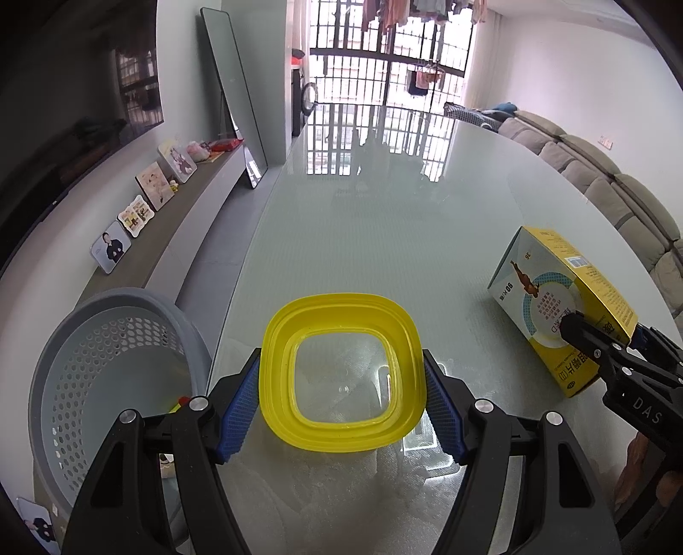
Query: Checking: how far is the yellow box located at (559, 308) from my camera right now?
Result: 12.5 cm
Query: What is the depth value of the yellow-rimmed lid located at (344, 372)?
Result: 15.3 cm
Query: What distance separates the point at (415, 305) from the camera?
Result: 19.1 cm
